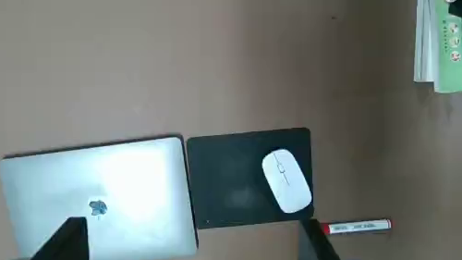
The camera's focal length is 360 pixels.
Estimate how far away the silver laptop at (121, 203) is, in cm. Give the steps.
True size: about 30.3 cm
Edges: (11, 217), (188, 195)
Size in the image = sqrt((188 - 11)^2 + (217 - 195)^2) = 178 px
Depth = focal length * true size / size in the image = 360 * 30.3 / 178 = 61.3 cm
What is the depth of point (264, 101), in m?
0.59
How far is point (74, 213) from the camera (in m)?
0.60
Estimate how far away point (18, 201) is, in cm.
59.9
